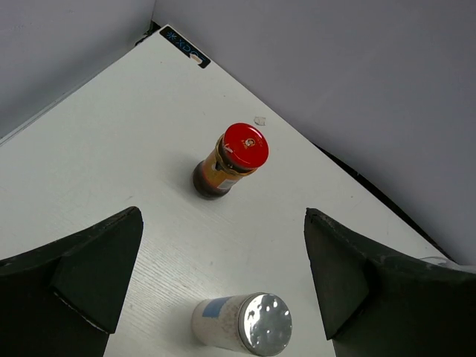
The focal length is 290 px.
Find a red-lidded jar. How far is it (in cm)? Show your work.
Pixel: (240, 152)
Edge pixels: (215, 148), (243, 176)
Size in pixels = √((243 − 215)² + (176 − 148)²) = 40 px
Real size ≈ 5.4 cm
Distance from the camera = focal length × real size / size in pixels = 290 × 5.4 / 40 = 39.1 cm
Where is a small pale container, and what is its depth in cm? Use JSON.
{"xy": [251, 323], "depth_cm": 27.8}
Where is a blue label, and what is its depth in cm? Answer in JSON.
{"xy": [212, 310], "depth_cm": 34.8}
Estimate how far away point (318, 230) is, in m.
0.123
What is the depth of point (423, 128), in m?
0.558
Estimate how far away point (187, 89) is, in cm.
54.7
